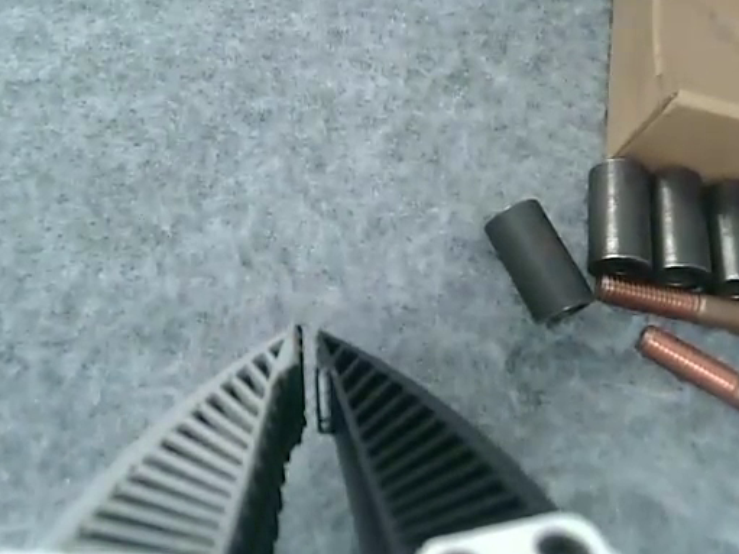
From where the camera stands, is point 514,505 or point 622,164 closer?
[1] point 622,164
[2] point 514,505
2
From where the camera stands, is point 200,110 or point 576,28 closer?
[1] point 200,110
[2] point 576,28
1
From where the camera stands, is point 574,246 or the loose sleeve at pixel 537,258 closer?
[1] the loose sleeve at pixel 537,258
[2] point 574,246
1
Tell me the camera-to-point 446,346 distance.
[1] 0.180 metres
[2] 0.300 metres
1
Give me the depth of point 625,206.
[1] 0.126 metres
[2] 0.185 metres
2
